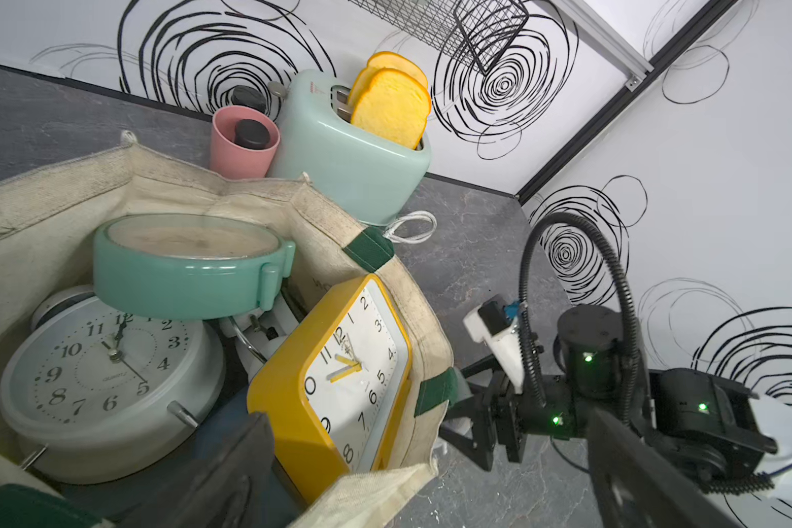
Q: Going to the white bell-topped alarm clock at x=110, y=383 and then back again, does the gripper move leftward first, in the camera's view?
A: Yes.
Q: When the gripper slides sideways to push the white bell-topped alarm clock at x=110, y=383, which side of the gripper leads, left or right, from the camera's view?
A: Left.
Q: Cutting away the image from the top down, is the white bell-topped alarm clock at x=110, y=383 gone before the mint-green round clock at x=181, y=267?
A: No.
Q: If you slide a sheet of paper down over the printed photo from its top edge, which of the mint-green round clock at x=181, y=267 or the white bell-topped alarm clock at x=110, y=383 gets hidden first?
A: The mint-green round clock.
